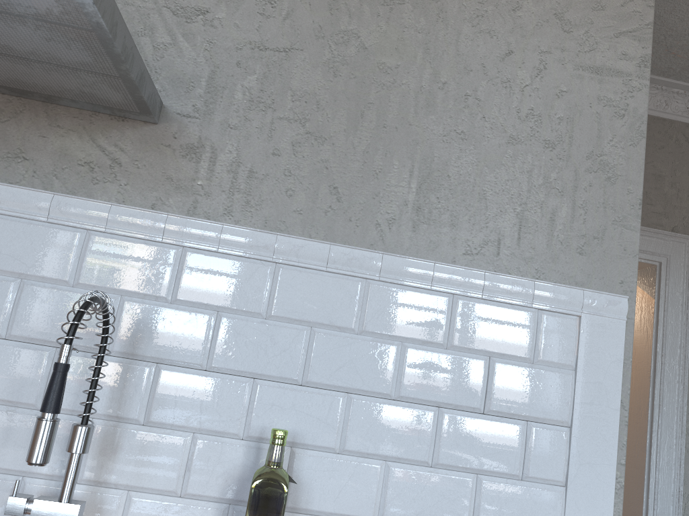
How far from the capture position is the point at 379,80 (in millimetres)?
1384

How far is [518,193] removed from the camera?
1379 mm

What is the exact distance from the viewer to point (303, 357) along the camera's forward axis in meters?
1.20

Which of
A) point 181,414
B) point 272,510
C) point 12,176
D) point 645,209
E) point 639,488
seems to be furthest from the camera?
point 645,209

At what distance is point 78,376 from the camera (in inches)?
44.9

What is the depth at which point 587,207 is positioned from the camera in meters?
1.39

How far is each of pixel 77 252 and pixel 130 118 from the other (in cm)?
32

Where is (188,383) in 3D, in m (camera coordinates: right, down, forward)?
(-0.35, 0.25, 1.16)

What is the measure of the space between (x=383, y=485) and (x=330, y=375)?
0.24 m

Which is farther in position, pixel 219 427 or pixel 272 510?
pixel 219 427

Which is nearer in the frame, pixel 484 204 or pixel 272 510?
pixel 272 510

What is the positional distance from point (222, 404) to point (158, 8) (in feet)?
2.92

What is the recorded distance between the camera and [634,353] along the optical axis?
363 cm

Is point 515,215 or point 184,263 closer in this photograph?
point 184,263

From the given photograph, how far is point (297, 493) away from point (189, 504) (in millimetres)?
203

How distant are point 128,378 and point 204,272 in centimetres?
25

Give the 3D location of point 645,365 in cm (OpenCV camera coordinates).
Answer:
(161, 63, 350)

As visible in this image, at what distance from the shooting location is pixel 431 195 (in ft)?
4.42

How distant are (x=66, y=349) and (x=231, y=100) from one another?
670mm

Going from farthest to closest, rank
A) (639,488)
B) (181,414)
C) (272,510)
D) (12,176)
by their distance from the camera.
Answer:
(639,488) > (12,176) > (181,414) > (272,510)

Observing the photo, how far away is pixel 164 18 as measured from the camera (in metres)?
1.34

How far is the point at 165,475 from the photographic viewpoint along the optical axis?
3.70 feet

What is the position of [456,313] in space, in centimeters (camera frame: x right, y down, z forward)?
(18, 12, 126)
